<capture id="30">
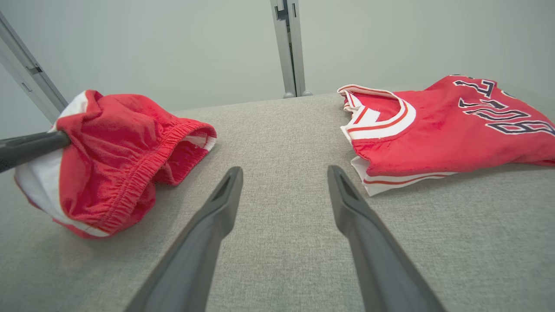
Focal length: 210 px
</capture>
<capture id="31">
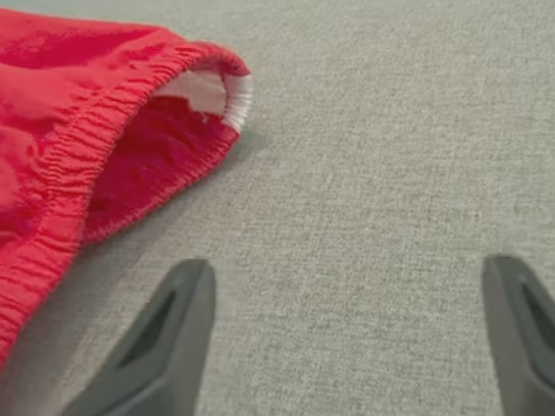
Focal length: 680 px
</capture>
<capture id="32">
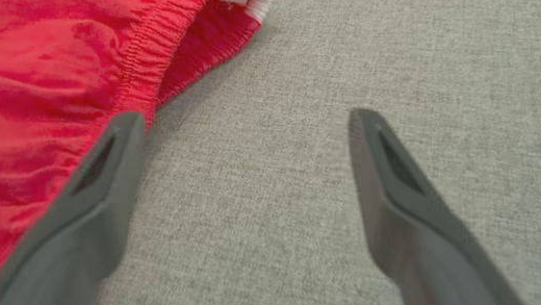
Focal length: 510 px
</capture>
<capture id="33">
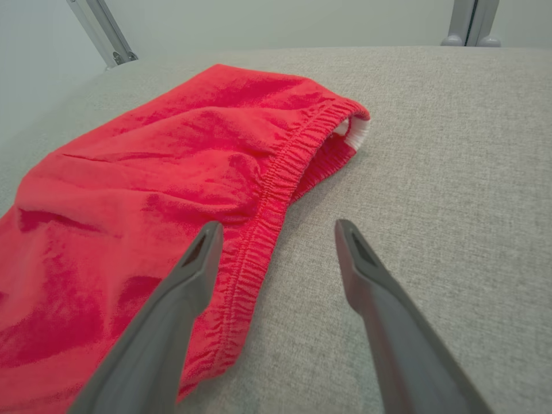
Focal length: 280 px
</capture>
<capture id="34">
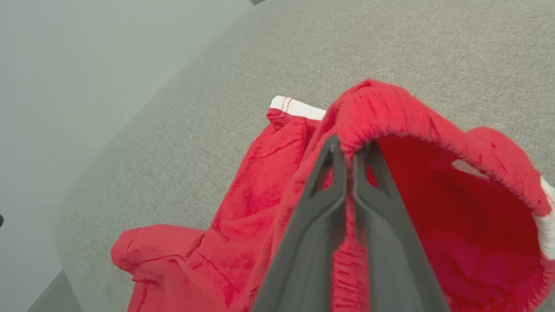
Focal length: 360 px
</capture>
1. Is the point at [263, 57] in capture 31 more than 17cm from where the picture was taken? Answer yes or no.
Yes
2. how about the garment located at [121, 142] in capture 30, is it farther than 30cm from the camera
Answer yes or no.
No
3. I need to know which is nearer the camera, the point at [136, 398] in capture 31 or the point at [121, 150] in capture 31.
The point at [136, 398] in capture 31 is closer.
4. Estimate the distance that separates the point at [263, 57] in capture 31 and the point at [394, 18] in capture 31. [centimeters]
~7.0cm
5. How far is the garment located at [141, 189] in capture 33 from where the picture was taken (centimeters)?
The garment located at [141, 189] in capture 33 sits about 15.6cm away.
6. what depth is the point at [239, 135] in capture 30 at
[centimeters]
Roughly 32.4cm.
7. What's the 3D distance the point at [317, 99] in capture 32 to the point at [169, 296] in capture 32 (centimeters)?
They're about 9.8cm apart.
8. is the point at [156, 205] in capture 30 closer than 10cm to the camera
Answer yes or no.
No
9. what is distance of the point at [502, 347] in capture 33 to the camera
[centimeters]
Its depth is about 11.9cm.
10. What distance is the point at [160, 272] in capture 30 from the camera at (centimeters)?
5.9cm.
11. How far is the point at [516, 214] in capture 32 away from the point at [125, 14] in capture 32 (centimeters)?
My estimate is 15.8cm.
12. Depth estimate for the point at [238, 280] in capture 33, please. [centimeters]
Depth: 13.7cm.
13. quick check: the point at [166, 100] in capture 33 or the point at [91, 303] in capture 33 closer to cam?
It's the point at [91, 303] in capture 33.
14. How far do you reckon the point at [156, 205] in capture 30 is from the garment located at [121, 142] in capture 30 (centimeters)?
Around 8.4cm, point to point.
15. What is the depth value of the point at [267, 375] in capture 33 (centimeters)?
I'd estimate 13.4cm.
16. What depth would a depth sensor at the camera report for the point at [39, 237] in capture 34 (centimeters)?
It's roughly 89.4cm from the lens.
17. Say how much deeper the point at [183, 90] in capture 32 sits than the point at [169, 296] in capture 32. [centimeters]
Approximately 5.9cm.
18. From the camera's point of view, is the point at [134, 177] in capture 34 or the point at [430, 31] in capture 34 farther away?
The point at [134, 177] in capture 34, by depth.
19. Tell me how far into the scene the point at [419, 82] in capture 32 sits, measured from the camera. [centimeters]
Close to 21.7cm.
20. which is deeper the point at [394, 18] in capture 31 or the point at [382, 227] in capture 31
The point at [394, 18] in capture 31 is deeper.
